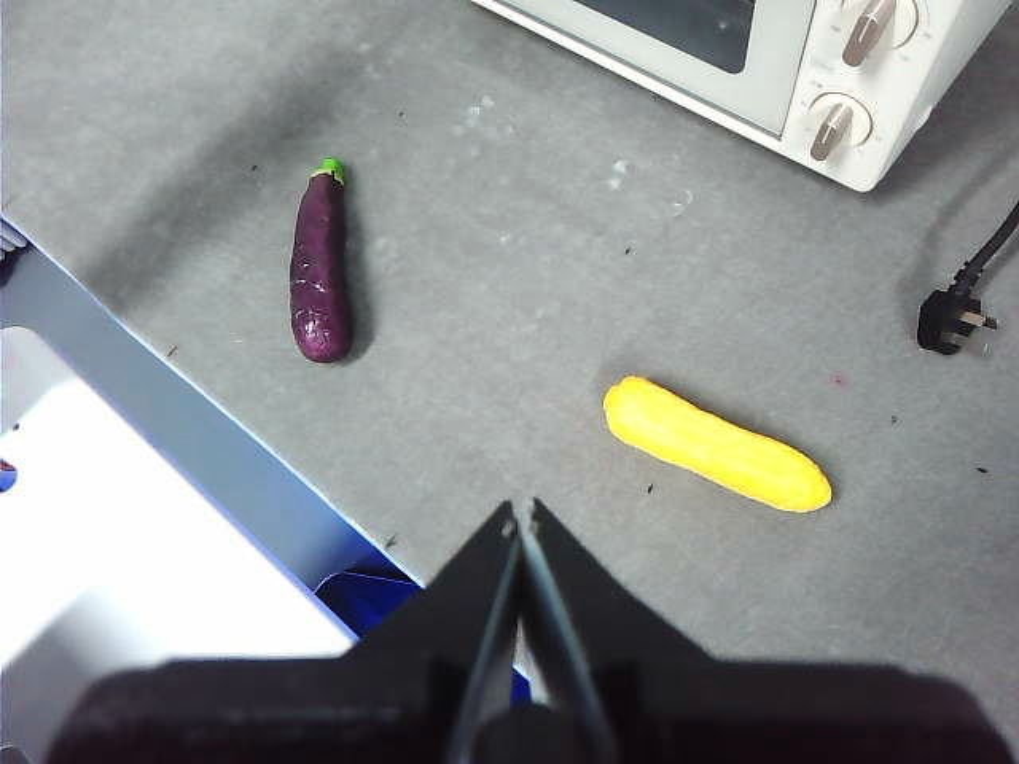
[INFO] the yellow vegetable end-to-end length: 13.3 cm
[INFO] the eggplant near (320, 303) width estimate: 3.4 cm
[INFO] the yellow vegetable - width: 3.4 cm
